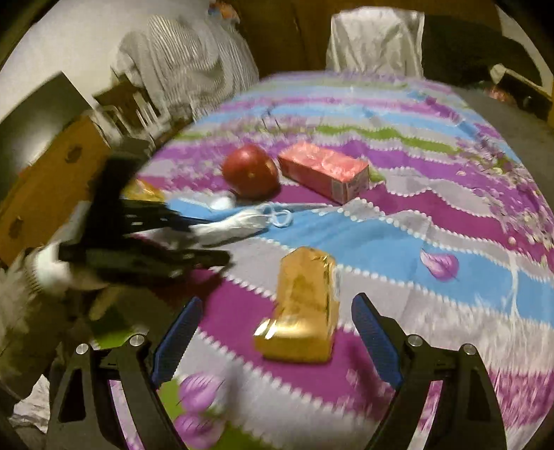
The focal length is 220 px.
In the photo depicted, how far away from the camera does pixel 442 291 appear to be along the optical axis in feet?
0.491

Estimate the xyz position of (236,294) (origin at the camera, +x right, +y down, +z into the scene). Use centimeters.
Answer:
(-3.8, 6.6, 19.5)

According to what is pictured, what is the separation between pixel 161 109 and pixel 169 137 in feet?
1.007

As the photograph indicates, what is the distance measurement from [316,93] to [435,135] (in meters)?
0.417

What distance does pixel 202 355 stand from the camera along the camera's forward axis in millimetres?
158

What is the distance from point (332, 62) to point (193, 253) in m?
1.664

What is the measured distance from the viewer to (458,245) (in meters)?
0.174

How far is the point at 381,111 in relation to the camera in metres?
0.430

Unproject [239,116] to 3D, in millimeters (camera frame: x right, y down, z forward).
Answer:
(-108, -319, 573)

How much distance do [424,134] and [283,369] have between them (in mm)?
459

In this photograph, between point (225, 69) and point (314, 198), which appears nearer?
point (314, 198)

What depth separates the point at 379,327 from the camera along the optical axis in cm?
7.6

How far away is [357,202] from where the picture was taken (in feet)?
0.783

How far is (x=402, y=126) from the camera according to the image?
1.195ft

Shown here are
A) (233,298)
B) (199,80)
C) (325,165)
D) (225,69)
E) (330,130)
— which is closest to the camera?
(233,298)

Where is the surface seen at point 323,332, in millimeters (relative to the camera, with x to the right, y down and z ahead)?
(30, 69, 126)

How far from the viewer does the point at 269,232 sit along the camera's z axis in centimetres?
24.3

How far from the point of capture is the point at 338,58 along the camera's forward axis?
1040 mm

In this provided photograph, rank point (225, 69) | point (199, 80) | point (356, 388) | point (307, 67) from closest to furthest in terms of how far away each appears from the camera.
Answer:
point (356, 388)
point (199, 80)
point (225, 69)
point (307, 67)

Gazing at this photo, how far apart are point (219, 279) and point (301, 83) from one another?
84.1 cm

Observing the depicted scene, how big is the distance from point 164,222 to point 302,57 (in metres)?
2.531

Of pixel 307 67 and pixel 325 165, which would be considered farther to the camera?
pixel 307 67

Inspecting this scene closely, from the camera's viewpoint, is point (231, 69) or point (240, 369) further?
point (231, 69)
